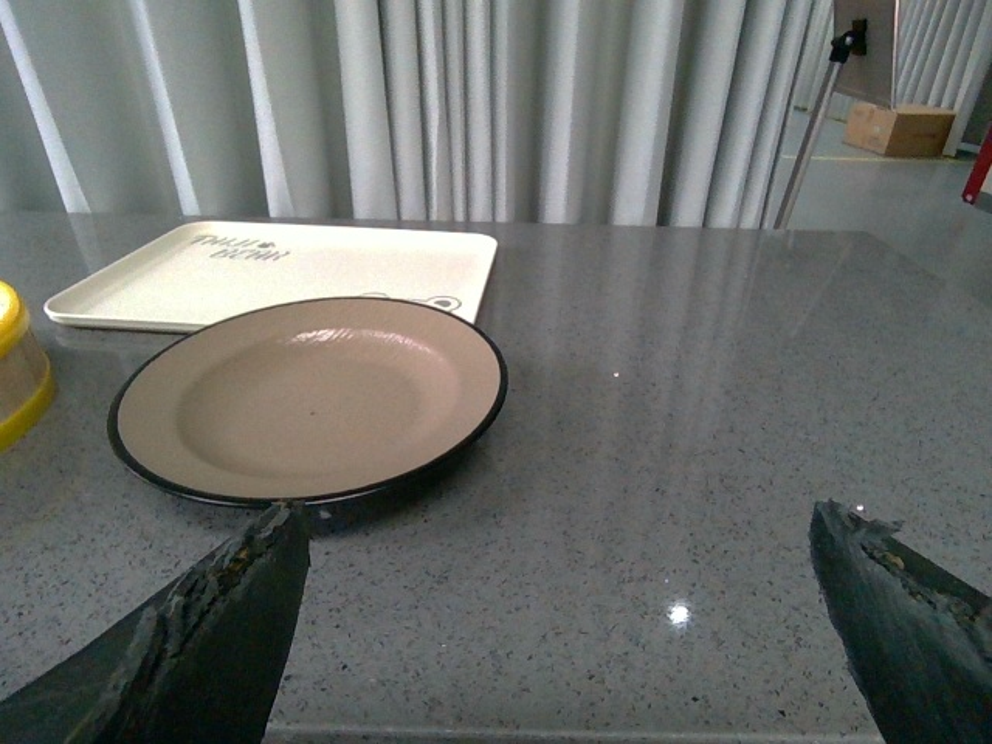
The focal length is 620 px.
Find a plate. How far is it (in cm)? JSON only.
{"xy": [315, 402], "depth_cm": 40.0}
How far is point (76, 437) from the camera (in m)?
0.39
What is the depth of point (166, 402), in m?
0.36
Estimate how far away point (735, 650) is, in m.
0.27
